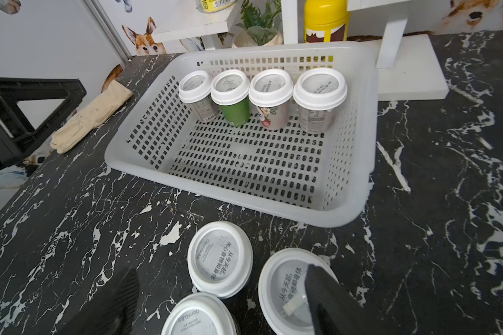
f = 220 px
To crop away whatever lies beyond the yogurt cup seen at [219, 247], on the side opposite the yellow bottle seen at [327, 15], which edge of the image would you trim, right or left?

Left.

Seen from the camera, in which direction would pushing the yellow bottle seen at [327, 15] sideways never bring it nearer to the yogurt cup: left or right?

Right.

